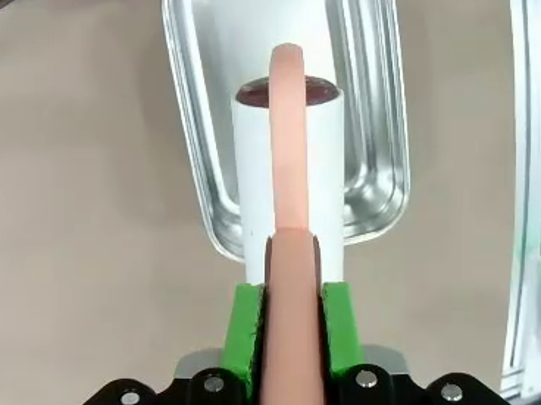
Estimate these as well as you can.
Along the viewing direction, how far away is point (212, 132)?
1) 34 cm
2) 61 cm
1
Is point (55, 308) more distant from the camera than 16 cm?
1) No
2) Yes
2
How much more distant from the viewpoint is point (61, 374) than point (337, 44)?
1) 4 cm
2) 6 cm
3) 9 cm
2
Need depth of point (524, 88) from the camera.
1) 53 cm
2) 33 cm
1
